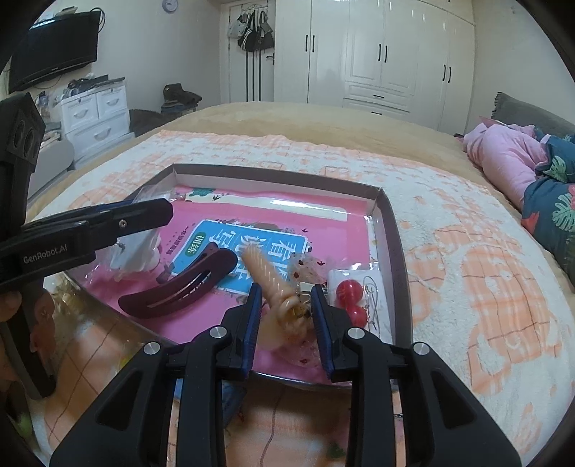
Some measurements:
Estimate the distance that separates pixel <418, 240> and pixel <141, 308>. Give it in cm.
28.5 cm.
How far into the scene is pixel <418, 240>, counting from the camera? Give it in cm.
22.6 cm.
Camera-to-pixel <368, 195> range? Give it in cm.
25.7 cm.
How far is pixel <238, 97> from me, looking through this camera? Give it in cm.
275.9 cm.
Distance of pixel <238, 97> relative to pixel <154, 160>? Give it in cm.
303.9 cm.
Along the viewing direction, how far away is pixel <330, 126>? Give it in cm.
69.8 cm.
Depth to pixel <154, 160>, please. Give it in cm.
41.4 cm.
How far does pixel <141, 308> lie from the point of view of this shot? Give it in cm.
13.7 cm.
